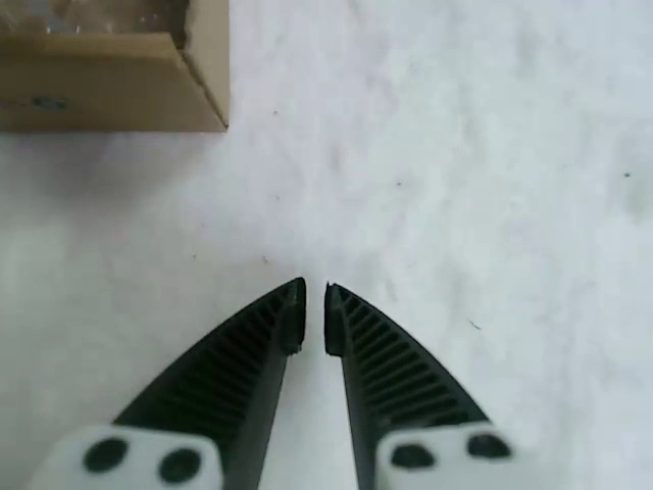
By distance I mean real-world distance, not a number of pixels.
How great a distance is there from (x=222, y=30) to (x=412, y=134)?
6.6 centimetres

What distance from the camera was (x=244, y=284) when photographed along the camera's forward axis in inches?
5.66

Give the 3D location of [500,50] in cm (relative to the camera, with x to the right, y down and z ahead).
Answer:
(5.4, -6.5, 15.3)

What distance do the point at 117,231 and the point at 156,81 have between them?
56 mm

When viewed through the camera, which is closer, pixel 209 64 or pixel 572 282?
pixel 209 64

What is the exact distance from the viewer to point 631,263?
0.15 metres

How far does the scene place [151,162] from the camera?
0.14 m

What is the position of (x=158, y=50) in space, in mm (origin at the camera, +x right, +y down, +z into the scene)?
(-36, -39, 92)

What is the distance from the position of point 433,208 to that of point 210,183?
0.07m

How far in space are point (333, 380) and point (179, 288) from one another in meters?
0.06

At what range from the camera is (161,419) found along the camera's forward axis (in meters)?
0.09

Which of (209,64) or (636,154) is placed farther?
(636,154)

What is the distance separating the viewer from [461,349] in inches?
5.74

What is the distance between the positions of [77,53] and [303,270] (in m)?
0.08

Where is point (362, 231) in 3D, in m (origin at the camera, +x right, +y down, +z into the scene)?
(0.008, -0.004, 0.147)

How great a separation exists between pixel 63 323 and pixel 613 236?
6.88 inches

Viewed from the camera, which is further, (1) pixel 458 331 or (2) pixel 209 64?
(1) pixel 458 331

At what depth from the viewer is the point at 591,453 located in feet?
0.48

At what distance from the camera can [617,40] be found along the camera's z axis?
15.4 centimetres

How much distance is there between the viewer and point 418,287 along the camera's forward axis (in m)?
0.15

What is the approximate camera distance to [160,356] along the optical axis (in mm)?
140
